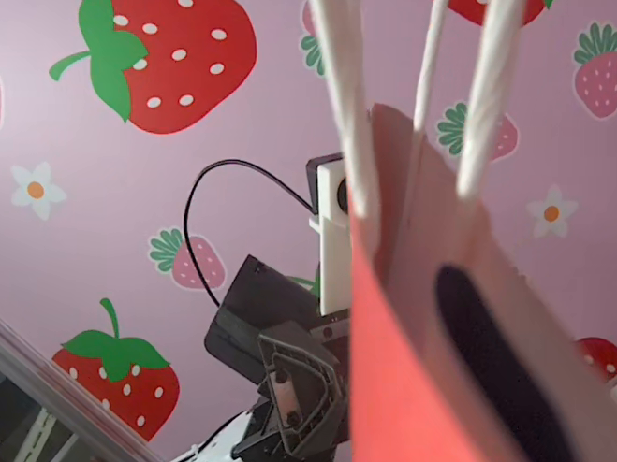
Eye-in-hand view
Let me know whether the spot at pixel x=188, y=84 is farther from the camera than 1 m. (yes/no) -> no
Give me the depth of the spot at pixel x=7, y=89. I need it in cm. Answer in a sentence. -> The spot at pixel x=7, y=89 lies at roughly 76.0 cm from the camera.
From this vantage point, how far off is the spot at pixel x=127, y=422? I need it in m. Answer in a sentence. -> The spot at pixel x=127, y=422 appears at a camera distance of 0.850 m.
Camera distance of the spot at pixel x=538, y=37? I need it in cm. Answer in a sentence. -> The camera is separated from the spot at pixel x=538, y=37 by 73.4 cm.
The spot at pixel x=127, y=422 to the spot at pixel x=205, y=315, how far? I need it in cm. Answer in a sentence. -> Measured point to point, the spot at pixel x=127, y=422 and the spot at pixel x=205, y=315 are 18.5 cm apart.
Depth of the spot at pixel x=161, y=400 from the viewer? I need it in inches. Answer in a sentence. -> In camera coordinates, the spot at pixel x=161, y=400 has a depth of 33.2 in.
